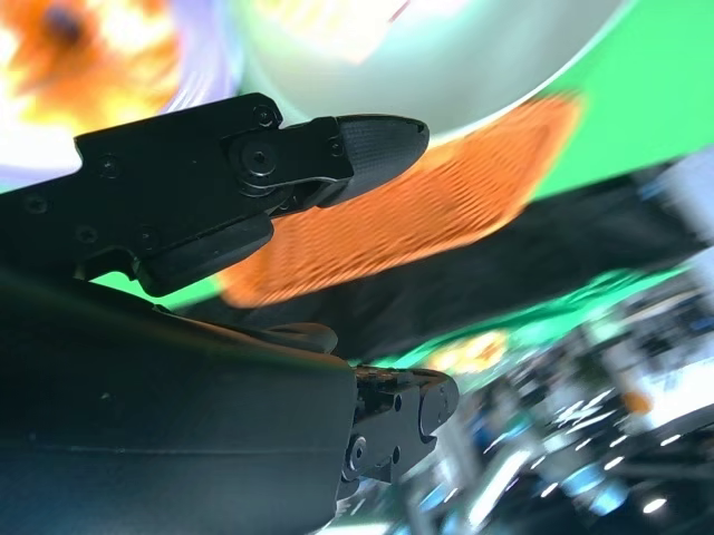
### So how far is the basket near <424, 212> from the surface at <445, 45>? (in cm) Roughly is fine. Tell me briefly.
roughly 18 cm

